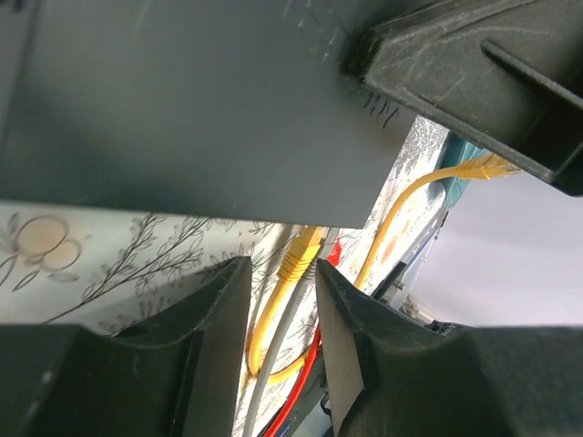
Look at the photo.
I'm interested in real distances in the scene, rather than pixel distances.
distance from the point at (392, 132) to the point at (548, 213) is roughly 50.7cm
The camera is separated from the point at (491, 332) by 3.4cm.
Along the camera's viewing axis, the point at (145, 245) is 10.4cm out.
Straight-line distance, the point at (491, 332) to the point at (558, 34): 11.6cm.
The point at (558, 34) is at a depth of 10.6cm.
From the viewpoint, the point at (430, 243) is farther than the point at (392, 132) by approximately 49.8cm.
